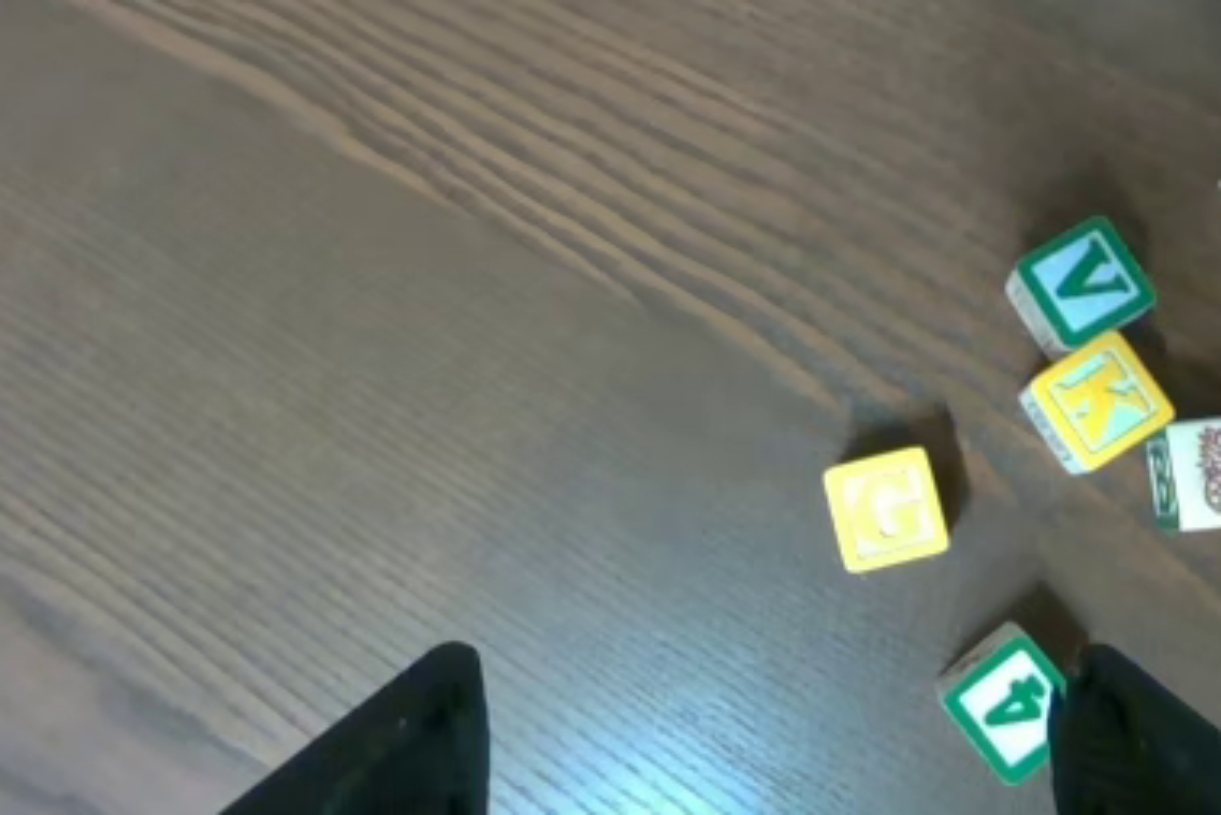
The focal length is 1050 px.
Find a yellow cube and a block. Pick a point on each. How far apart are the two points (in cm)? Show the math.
Yellow cube: at (1093, 401), depth ~ 29.4 cm
Block: at (1080, 291), depth ~ 29.9 cm
Offset across the image ~ 3.1 cm
Depth offset = 29.9 - 29.4 = 0.5 cm
Total distance = sqrt(offset across the image**2 + depth offset**2) = sqrt(3.1**2 + 0.5**2) = 3.1 cm
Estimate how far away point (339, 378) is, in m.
0.355
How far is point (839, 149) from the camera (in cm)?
34.7
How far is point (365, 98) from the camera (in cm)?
37.2
